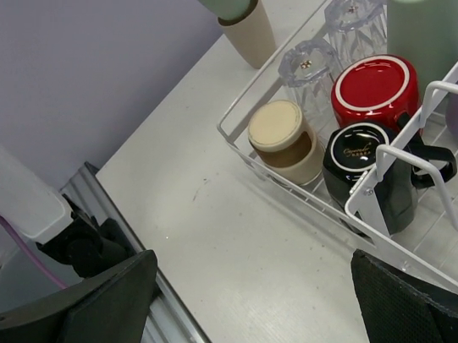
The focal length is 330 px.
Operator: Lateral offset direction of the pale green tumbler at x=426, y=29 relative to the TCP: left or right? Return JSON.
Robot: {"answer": "right"}
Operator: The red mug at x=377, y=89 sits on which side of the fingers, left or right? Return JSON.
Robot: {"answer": "right"}
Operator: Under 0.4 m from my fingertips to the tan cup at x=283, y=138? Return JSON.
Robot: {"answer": true}
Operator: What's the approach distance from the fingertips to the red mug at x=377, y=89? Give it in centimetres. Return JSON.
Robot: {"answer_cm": 20.8}
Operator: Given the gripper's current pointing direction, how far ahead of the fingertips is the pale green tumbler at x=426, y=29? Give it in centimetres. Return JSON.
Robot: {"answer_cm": 23.9}
